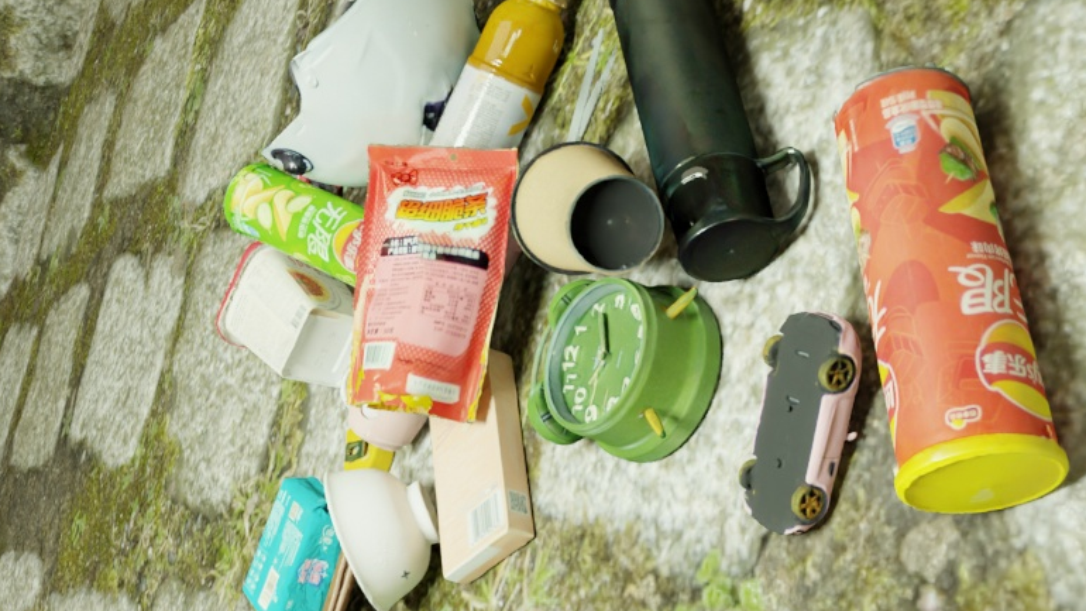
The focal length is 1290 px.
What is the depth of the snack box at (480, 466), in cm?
96.4
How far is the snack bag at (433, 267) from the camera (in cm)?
96.8
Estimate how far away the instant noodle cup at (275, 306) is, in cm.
123.6
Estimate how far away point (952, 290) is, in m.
0.586
